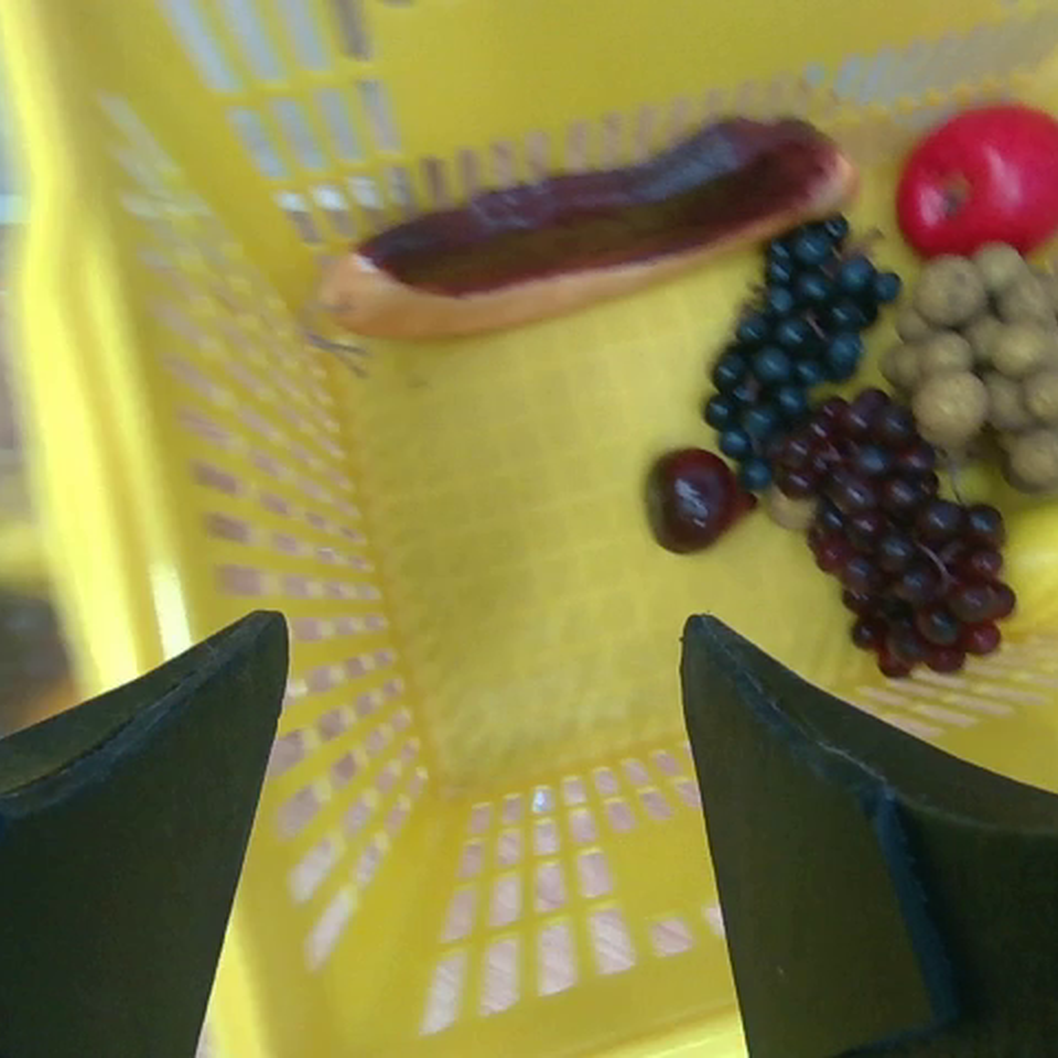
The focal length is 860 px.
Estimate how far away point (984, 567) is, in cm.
36.2
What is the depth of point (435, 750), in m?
0.411
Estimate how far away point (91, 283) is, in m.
0.206
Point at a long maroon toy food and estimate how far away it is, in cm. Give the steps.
Position in the image: (560, 243)
Endpoints: (330, 312), (842, 154)
Size in the image = √((842 − 330)² + (312 − 154)²) = 536 px
Physical size ≈ 24.5 cm
Depth = focal length × physical size / size in the image = 860 × 24.5 / 536 = 39.3 cm
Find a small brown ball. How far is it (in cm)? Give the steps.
Position in the image: (948, 296)
Endpoints: (926, 269), (972, 316)
Size in the image = √((972 − 926)² + (316 − 269)²) = 66 px
Physical size ≈ 2.8 cm
Depth = focal length × physical size / size in the image = 860 × 2.8 / 66 = 36.5 cm
